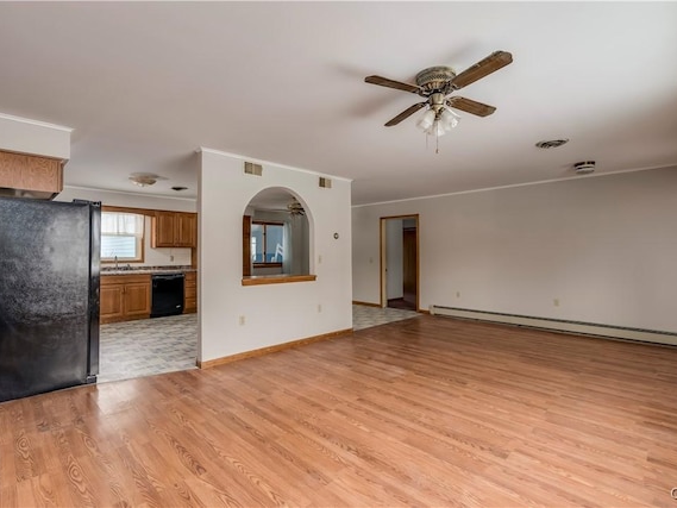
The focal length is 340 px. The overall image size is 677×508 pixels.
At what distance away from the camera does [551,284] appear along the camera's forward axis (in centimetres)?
564

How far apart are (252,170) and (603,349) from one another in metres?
5.07

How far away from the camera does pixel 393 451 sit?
2.19 meters

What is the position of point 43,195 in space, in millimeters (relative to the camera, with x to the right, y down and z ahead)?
(-2895, -572, 3368)

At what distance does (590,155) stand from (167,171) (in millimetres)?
5548

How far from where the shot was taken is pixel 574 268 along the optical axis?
17.8ft

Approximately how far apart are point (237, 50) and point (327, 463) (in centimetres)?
248

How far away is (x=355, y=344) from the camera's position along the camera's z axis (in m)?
4.80

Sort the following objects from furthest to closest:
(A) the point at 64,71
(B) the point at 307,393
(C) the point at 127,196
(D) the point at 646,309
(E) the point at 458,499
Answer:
(C) the point at 127,196 → (D) the point at 646,309 → (B) the point at 307,393 → (A) the point at 64,71 → (E) the point at 458,499

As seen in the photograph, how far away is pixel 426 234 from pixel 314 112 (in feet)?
15.9

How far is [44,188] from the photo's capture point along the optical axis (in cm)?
308

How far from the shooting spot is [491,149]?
12.7 feet

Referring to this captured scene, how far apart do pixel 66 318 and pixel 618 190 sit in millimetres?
7029

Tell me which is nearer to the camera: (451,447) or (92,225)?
(451,447)

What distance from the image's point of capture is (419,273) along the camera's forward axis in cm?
729

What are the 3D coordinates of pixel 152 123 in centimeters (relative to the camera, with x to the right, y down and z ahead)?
(-164, -116, 304)

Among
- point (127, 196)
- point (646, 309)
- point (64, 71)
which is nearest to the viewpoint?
point (64, 71)

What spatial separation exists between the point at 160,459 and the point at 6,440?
1159 mm

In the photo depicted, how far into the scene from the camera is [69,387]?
3.20 metres

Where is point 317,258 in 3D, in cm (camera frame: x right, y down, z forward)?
(-31, 7, 509)

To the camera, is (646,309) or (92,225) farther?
(646,309)

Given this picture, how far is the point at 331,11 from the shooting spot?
65.0 inches

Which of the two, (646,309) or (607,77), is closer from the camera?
(607,77)
